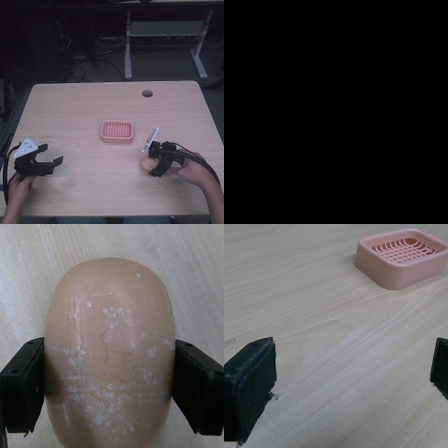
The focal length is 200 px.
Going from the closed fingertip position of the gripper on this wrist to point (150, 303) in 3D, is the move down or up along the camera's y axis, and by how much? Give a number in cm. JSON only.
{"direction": "up", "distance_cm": 2.0}

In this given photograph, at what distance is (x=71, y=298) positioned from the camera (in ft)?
0.236

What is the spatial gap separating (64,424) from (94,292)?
0.168 ft

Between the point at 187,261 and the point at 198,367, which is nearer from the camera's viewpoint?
the point at 198,367

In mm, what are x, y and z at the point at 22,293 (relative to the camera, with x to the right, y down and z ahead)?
(-50, -24, 109)

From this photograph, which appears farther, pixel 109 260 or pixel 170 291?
pixel 170 291

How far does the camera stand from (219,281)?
0.122 meters

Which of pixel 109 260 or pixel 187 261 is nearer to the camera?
pixel 109 260

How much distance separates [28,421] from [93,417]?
0.023 metres

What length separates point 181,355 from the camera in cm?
8.5

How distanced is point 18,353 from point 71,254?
6.5 cm

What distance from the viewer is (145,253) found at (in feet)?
0.381

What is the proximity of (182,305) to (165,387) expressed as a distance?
2.21 inches

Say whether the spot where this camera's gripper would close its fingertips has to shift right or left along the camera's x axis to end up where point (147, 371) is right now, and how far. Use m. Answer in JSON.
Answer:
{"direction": "right", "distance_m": 0.018}

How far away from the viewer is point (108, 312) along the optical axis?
0.233 feet

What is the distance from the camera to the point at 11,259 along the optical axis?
107 millimetres

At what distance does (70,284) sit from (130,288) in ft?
0.071

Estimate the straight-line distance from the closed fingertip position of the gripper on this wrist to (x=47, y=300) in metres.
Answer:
0.042

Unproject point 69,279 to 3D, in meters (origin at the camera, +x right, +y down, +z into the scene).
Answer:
(-0.016, -0.021, 0.075)

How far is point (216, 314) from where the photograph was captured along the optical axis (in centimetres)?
12.3

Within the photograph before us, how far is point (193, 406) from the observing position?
7.8cm

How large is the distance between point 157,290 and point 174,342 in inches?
0.87

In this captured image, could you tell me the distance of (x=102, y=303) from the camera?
7.1cm

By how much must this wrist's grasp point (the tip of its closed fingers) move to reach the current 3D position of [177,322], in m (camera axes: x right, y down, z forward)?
(0.042, -0.016, 0.008)

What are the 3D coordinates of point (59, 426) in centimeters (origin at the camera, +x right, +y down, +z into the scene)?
(-2.1, 3.6, 7.8)
